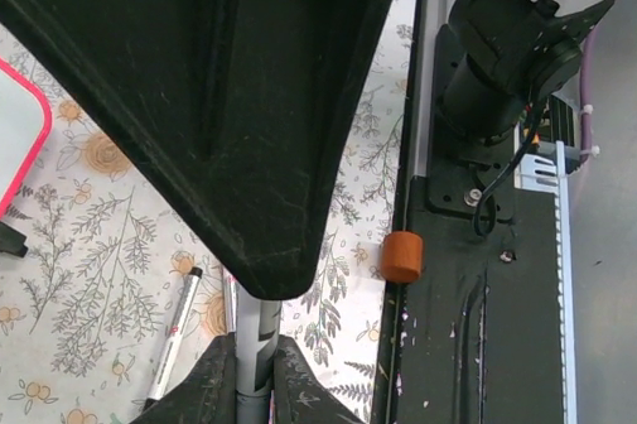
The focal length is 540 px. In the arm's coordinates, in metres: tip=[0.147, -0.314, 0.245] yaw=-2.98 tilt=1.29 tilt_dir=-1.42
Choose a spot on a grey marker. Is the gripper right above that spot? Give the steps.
Grey marker: at (256, 312)
Spot straight below the gripper: (253, 349)
Offset right in the picture ≈ 0.000 m
Offset up in the picture ≈ -0.003 m
Picture right, in the arm's axes = (cos(yaw), sin(yaw)) = (cos(-2.98), sin(-2.98)) = (-0.987, -0.161)
Picture up, in the arm's axes = (-sin(yaw), cos(yaw)) = (0.161, -0.987)
Move = offset right × picture right + offset up × picture up = 0.000 × (-0.987, -0.161) + (-0.003) × (0.161, -0.987) = (0.000, 0.003) m
New position = tip + move = (0.147, -0.314) + (0.000, 0.003) = (0.147, -0.311) m
Distance to move = √(0.000² + 0.003²) = 0.003 m
Lined up (within 0.02 m)? 0.003 < 0.02, so yes
